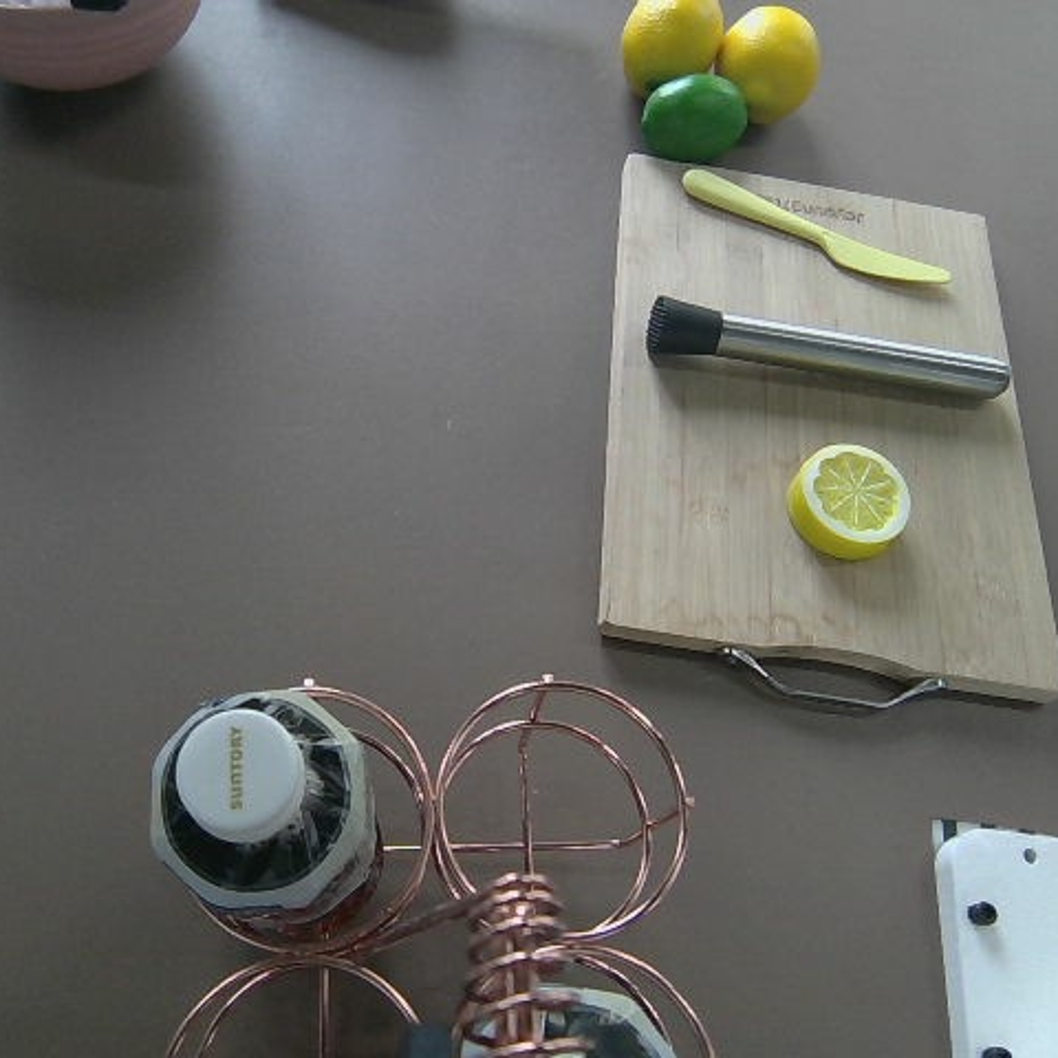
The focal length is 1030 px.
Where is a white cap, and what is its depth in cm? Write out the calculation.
Position in the image: (239, 772)
Edge pixels: (193, 729), (287, 823)
Span in the image = √((287 - 193)² + (823 - 729)²) = 133 px
Physical span ≈ 3.8 cm
Distance from the camera = focal length · physical span / span in the image = 1030 · 3.8 / 133 = 29.4 cm
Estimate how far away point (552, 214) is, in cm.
64.1
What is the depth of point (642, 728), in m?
0.496
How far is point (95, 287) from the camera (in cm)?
57.7
